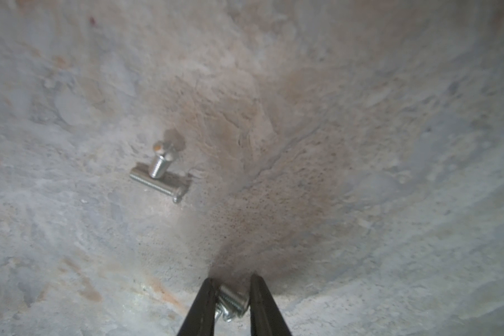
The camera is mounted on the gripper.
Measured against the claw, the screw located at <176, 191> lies left.
